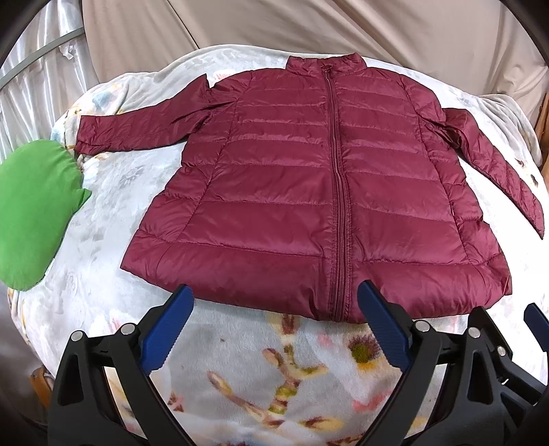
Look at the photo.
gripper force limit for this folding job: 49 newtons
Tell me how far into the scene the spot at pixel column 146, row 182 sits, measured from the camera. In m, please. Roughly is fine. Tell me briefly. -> About 0.31 meters.
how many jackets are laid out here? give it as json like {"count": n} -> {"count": 1}
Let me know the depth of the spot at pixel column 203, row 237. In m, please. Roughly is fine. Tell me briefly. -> Estimated at 0.21 meters.
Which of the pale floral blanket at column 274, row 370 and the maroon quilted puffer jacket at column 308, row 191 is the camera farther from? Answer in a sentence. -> The farther one is the maroon quilted puffer jacket.
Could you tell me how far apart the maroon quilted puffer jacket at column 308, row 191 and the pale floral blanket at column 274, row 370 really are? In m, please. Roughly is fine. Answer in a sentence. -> It's about 0.19 meters.
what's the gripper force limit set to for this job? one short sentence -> the gripper force limit is 49 newtons.
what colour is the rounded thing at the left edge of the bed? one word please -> green
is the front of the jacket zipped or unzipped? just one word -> zipped
